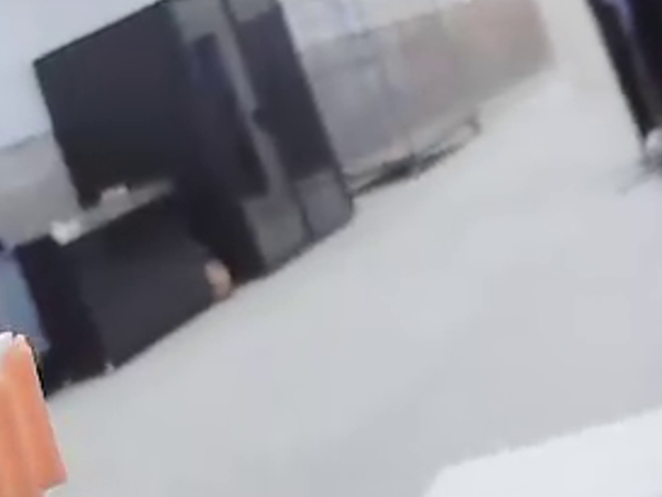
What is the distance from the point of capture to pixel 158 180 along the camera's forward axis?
7.014 metres

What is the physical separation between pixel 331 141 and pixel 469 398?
14.144 ft

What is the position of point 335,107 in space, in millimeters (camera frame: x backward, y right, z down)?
(-8555, 28, -896)

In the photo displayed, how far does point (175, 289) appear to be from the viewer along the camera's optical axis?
6.936 m

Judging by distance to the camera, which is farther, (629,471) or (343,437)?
(343,437)

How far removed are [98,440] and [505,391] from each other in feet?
7.305

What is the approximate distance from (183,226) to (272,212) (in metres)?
0.551

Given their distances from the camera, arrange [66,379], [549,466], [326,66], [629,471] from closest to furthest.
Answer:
[629,471]
[549,466]
[66,379]
[326,66]

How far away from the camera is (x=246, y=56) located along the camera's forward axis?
294.65 inches

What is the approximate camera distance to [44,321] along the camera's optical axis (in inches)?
255.21

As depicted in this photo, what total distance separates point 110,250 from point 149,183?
1.909 ft

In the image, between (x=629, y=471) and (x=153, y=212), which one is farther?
(x=153, y=212)

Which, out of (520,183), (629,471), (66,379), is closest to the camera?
(629,471)

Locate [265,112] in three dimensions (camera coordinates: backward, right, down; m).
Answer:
(-7.567, -0.378, -0.763)

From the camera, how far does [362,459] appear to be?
393.8 cm

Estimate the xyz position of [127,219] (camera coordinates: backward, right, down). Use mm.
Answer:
(-6739, -1053, -137)

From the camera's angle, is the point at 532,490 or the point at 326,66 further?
the point at 326,66

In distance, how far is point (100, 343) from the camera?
636.0 cm

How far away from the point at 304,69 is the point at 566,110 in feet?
5.995

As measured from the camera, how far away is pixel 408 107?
29.496 feet

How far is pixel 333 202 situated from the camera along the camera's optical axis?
805.2 cm

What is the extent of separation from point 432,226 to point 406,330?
6.348 ft

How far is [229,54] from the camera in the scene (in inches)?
287.73
